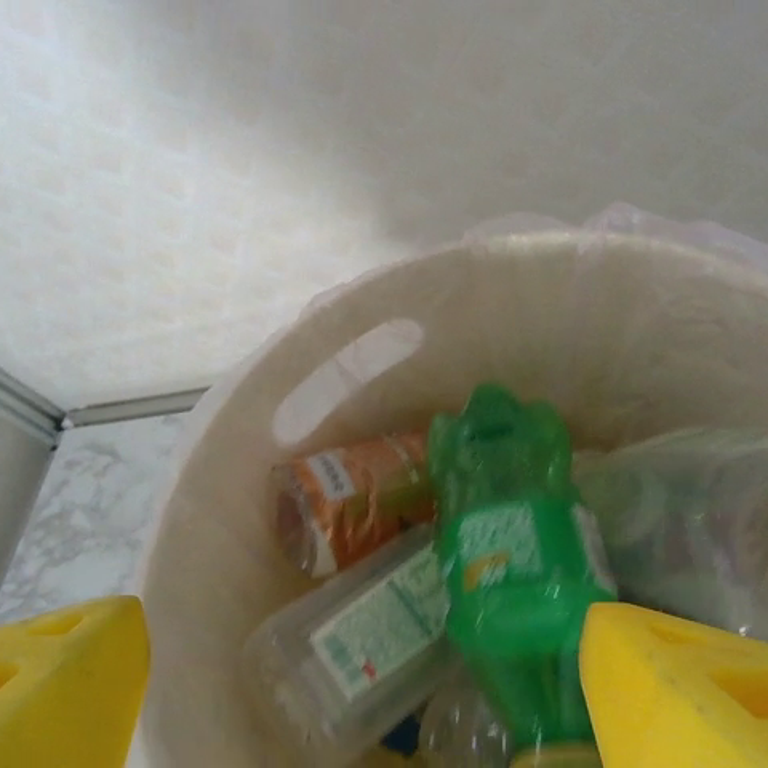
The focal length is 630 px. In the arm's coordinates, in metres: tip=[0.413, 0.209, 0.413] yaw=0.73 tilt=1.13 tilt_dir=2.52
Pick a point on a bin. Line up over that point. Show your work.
Bin: pixel (652, 336)
Going straight down, the gripper lands at: (548, 753)
Gap right in the image ≈ 0.066 m
Gap up in the image ≈ 0.152 m
Image right, in the arm's axes = (cos(yaw), sin(yaw)) = (cos(0.73), sin(0.73)) = (0.745, 0.667)
Image up, in the arm's axes = (-sin(yaw), cos(yaw)) = (-0.667, 0.745)
Move = gap right × image right + gap up × image up = 0.066 × (0.745, 0.667) + 0.152 × (-0.667, 0.745) = (-0.052, 0.157) m
New position = tip + move = (0.413, 0.209) + (-0.052, 0.157) = (0.361, 0.366) m
Distance to move = √((-0.052)² + 0.157²) = 0.165 m
Lined up before the move (within 0.02 m)? 0.165 ≥ 0.02, so no
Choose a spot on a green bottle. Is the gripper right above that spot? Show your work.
Green bottle: pixel (519, 552)
Going straight down, the gripper lands at: (548, 753)
Gap right in the image ≈ 0.003 m
Gap up in the image ≈ 0.055 m
Image right, in the arm's axes = (cos(yaw), sin(yaw)) = (cos(0.73), sin(0.73)) = (0.745, 0.667)
Image up, in the arm's axes = (-sin(yaw), cos(yaw)) = (-0.667, 0.745)
Move = gap right × image right + gap up × image up = 0.003 × (0.745, 0.667) + 0.055 × (-0.667, 0.745) = (-0.034, 0.043) m
New position = tip + move = (0.413, 0.209) + (-0.034, 0.043) = (0.379, 0.252) m
Distance to move = √((-0.034)² + 0.043²) = 0.055 m
Lined up (within 0.02 m)? 0.055 ≥ 0.02, so no
